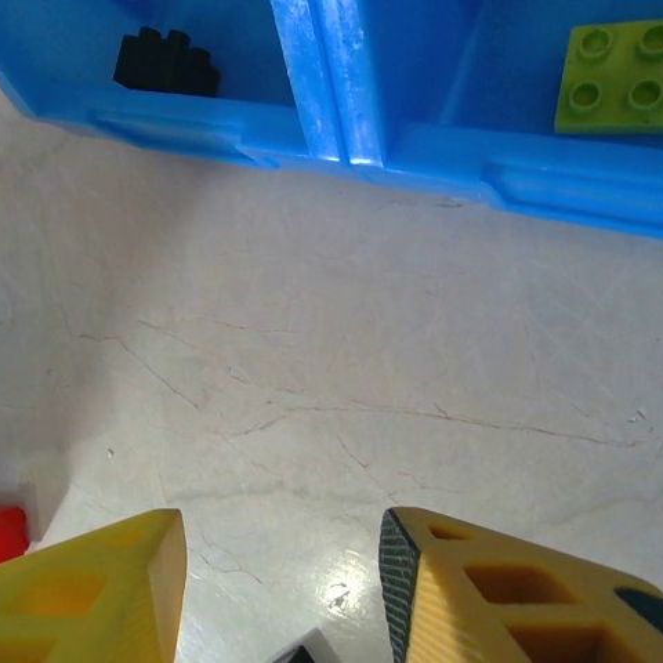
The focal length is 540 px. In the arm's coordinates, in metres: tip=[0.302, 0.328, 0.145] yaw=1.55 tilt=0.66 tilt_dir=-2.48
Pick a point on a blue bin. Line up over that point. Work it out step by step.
Blue bin: at (430, 95)
Going straight down, the gripper lands at: (429, 433)
Error right in the image ≈ 0.009 m
Error up in the image ≈ 0.115 m
Image right, in the arm's axes = (cos(yaw), sin(yaw)) = (cos(1.55), sin(1.55)) = (0.021, 1.000)
Image up, in the arm's axes = (-sin(yaw), cos(yaw)) = (-1.000, 0.021)
Move = error right × image right + error up × image up = 0.009 × (0.021, 1.000) + 0.115 × (-1.000, 0.021) = (-0.115, 0.011) m
New position = tip + move = (0.302, 0.328) + (-0.115, 0.011) = (0.187, 0.339) m
Distance to move = √((-0.115)² + 0.011²) = 0.116 m
Already lined up (within 0.02 m)? 0.116 ≥ 0.02, so no
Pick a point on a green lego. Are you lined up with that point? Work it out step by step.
Green lego: at (642, 76)
Going straight down, the gripper lands at: (429, 433)
Error right in the image ≈ 0.070 m
Error up in the image ≈ 0.115 m
Image right, in the arm's axes = (cos(yaw), sin(yaw)) = (cos(1.55), sin(1.55)) = (0.021, 1.000)
Image up, in the arm's axes = (-sin(yaw), cos(yaw)) = (-1.000, 0.021)
Move = error right × image right + error up × image up = 0.070 × (0.021, 1.000) + 0.115 × (-1.000, 0.021) = (-0.114, 0.072) m
New position = tip + move = (0.302, 0.328) + (-0.114, 0.072) = (0.188, 0.400) m
Distance to move = √((-0.114)² + 0.072²) = 0.135 m
Lined up (within 0.02 m)? 0.135 ≥ 0.02, so no
